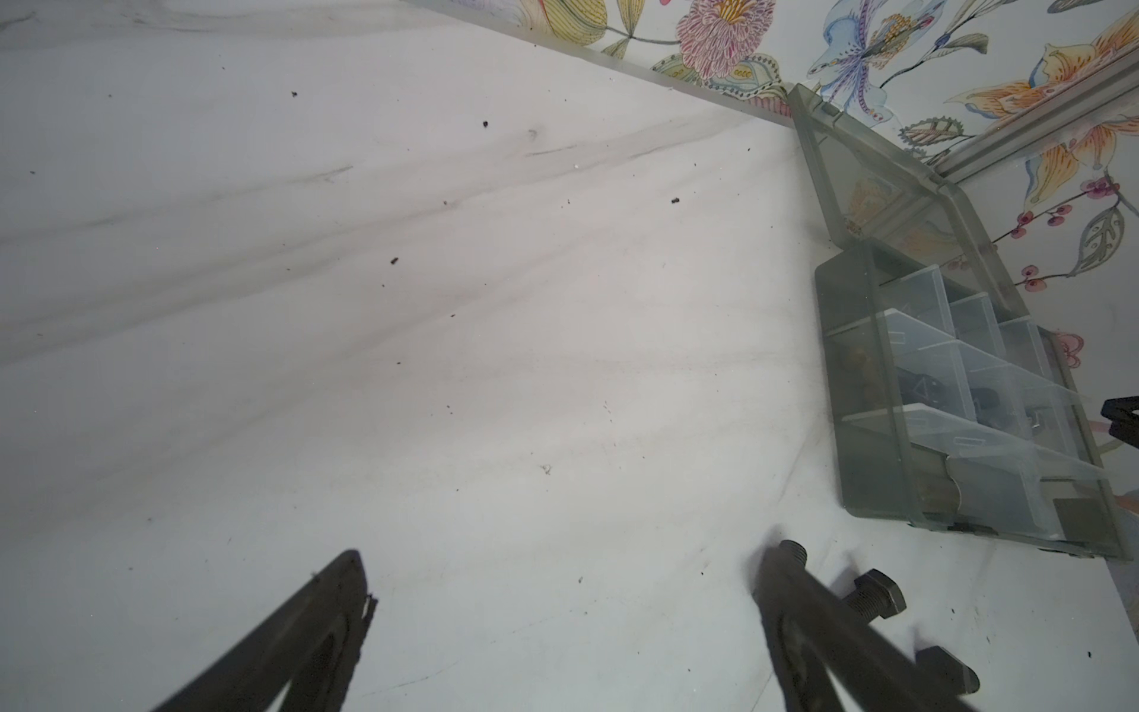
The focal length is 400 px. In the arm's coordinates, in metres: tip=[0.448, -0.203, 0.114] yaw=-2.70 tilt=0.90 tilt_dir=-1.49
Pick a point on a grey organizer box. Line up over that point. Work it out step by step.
Grey organizer box: at (963, 436)
Going straight down, the gripper lands at: (473, 540)
Error right in the picture ≈ 0.344 m
Error up in the picture ≈ 0.058 m
Picture right, in the arm's axes = (cos(yaw), sin(yaw)) = (cos(-2.70), sin(-2.70)) = (-0.904, -0.427)
Picture up, in the arm's axes = (-sin(yaw), cos(yaw)) = (0.427, -0.904)
Move = error right × picture right + error up × picture up = 0.344 × (-0.904, -0.427) + 0.058 × (0.427, -0.904) = (-0.286, -0.199) m
New position = tip + move = (0.448, -0.203) + (-0.286, -0.199) = (0.162, -0.402) m
Length of the move = √((-0.286)² + (-0.199)²) = 0.348 m
Lined up before the move (within 0.02 m)? 0.348 ≥ 0.02, so no
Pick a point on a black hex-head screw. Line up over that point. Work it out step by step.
Black hex-head screw: at (875, 599)
Going straight down, the gripper lands at: (473, 540)
Error right in the picture ≈ 0.246 m
Error up in the picture ≈ -0.038 m
Picture right, in the arm's axes = (cos(yaw), sin(yaw)) = (cos(-2.70), sin(-2.70)) = (-0.904, -0.427)
Picture up, in the arm's axes = (-sin(yaw), cos(yaw)) = (0.427, -0.904)
Move = error right × picture right + error up × picture up = 0.246 × (-0.904, -0.427) + (-0.038) × (0.427, -0.904) = (-0.239, -0.071) m
New position = tip + move = (0.448, -0.203) + (-0.239, -0.071) = (0.209, -0.274) m
Length of the move = √((-0.239)² + (-0.071)²) = 0.249 m
Lined up before the move (within 0.02 m)? 0.249 ≥ 0.02, so no
